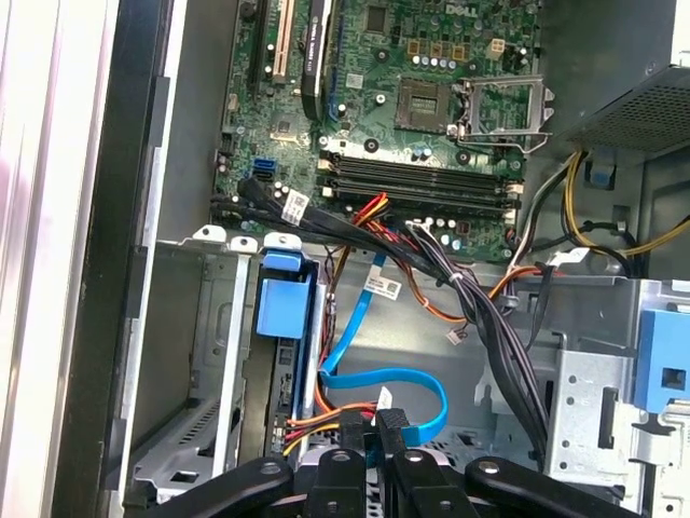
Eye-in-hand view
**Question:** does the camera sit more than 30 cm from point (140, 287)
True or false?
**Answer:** false

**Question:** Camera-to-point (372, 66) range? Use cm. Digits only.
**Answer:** 35

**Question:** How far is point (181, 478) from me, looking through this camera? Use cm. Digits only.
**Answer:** 20

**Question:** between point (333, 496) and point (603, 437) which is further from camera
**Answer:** point (603, 437)

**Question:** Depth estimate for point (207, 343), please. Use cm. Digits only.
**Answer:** 35

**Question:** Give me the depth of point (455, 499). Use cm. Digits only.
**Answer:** 9

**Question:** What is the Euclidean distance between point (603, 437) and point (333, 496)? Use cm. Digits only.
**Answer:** 17

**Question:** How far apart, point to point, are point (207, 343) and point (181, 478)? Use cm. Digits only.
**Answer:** 15

